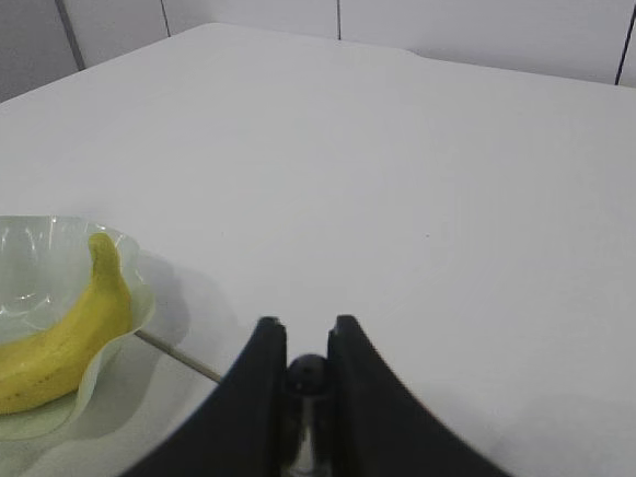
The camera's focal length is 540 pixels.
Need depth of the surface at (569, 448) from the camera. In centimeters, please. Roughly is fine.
29 cm

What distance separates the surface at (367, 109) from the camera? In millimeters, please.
642 mm

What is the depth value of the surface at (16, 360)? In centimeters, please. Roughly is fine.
31 cm

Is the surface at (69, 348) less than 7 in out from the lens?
no

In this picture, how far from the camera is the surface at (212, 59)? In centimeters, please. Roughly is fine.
84 cm

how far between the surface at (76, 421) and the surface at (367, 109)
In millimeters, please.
463 mm

